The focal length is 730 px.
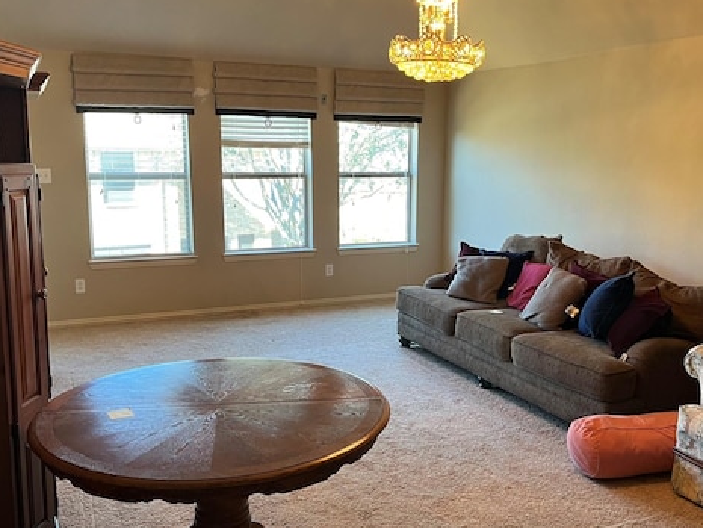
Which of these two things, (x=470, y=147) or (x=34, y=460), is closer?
(x=34, y=460)

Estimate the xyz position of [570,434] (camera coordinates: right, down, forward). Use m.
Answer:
(1.06, 0.83, 3.50)

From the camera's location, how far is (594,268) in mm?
4834

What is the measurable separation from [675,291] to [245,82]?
4.30 metres

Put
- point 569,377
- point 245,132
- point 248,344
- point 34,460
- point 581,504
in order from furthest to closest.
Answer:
1. point 245,132
2. point 248,344
3. point 569,377
4. point 581,504
5. point 34,460

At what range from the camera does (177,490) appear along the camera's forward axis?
76.4 inches

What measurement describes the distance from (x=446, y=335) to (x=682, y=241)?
1730mm

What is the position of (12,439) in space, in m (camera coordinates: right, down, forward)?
(-1.14, 0.59, 2.52)

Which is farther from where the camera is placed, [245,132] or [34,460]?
[245,132]

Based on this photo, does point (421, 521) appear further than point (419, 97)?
No

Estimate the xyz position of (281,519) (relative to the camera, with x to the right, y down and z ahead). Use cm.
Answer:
(-29, 107, 308)

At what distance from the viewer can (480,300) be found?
531 centimetres

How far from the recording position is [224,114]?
6.82m

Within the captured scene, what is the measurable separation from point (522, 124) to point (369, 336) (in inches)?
92.1

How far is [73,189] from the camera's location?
21.1ft

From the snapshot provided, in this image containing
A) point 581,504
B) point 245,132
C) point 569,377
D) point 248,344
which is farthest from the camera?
point 245,132

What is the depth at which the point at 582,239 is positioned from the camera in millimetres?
5854

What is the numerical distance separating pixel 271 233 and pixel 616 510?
484 cm

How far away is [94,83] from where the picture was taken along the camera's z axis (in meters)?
6.29

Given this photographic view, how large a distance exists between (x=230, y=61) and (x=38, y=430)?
505 centimetres

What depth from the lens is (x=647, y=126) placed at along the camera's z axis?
5178 millimetres

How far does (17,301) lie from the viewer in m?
2.58

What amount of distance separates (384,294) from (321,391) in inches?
205
